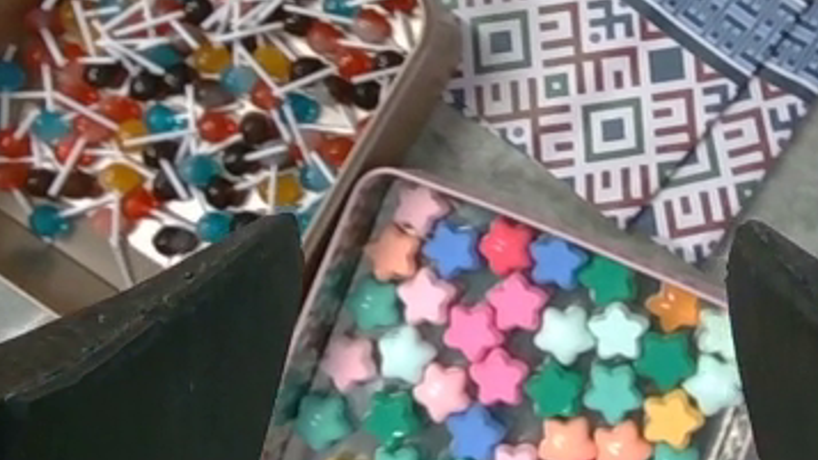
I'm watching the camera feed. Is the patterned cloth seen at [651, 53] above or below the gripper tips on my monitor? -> The patterned cloth seen at [651, 53] appears above the gripper tips in the shot.
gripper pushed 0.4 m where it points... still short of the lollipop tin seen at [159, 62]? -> nope
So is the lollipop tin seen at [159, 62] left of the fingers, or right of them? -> Confirmed: left.
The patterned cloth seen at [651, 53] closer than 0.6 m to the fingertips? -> yep
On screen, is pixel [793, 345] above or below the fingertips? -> In the image, pixel [793, 345] is below the fingertips.
